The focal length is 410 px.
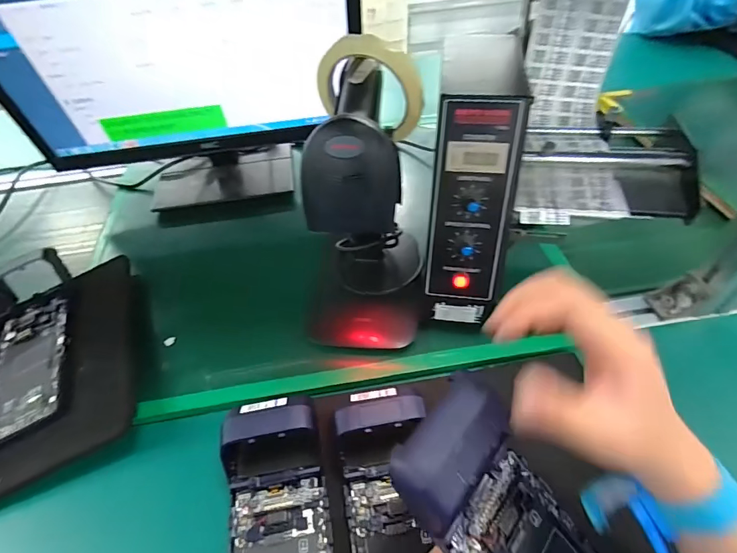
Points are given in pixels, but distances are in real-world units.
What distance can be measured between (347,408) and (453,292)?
0.480ft

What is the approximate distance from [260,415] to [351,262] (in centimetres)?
20.5

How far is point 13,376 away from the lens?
40.7 centimetres

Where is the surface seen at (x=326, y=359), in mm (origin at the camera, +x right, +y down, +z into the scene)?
(-46, 91, 450)

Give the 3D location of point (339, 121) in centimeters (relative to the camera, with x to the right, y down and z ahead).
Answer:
(-1.9, -10.1, 27.0)

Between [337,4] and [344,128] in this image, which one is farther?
[337,4]

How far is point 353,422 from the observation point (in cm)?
33.9

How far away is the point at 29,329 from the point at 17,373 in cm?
5.1

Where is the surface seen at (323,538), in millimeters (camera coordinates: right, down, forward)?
(-35, 204, 321)

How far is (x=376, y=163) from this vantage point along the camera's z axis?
281 mm

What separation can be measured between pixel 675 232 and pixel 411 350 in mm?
403

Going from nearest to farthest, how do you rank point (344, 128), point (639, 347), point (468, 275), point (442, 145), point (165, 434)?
point (639, 347), point (344, 128), point (442, 145), point (468, 275), point (165, 434)

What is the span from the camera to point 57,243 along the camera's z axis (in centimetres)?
67.0

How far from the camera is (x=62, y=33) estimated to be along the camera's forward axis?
1.431ft

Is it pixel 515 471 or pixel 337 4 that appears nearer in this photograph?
pixel 515 471

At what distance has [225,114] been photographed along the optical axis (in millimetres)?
545

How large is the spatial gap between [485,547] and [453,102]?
317mm

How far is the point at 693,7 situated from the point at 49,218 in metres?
1.316

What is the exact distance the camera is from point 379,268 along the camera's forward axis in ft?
1.583

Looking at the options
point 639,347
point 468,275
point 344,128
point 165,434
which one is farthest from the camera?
point 165,434

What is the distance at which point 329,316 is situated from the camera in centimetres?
47.2

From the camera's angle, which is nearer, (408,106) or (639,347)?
(639,347)

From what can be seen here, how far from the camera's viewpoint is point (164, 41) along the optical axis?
46.2cm
